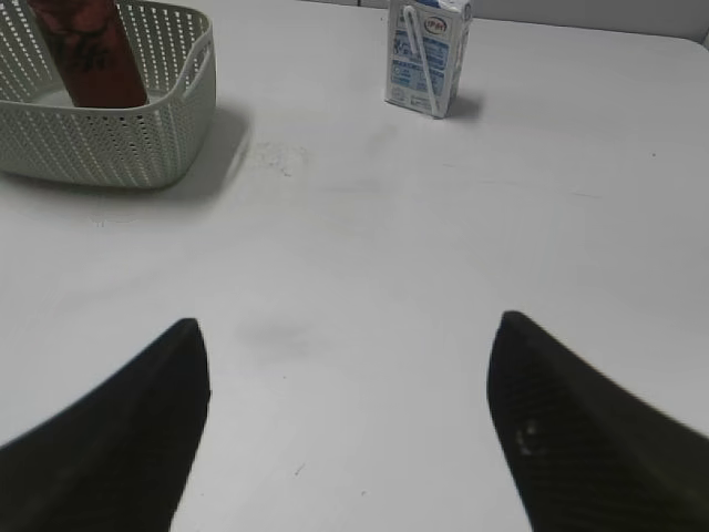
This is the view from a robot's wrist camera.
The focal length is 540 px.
* **depth reading for the surface at (106, 38) (cm):** 38.7
* **depth reading for the can located at (95, 54) (cm):** 38.7
* **depth reading for the basket located at (122, 137) (cm):** 35.8
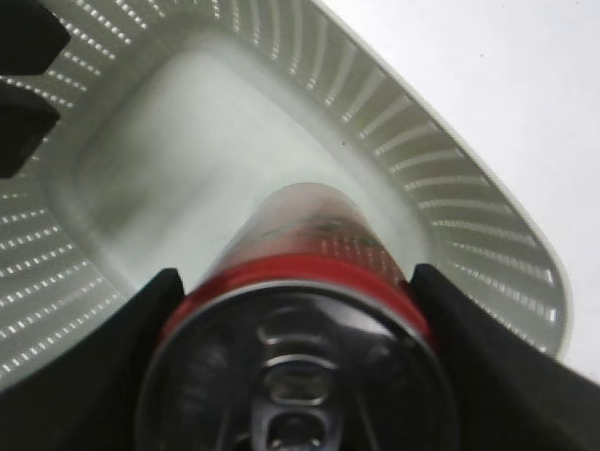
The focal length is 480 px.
* **depth reading for the basket floor located at (174, 176) (cm):** 26.6
* **depth reading for the surface at (146, 5) (cm):** 23.6
* **depth reading for the surface at (341, 335) (cm):** 8.0
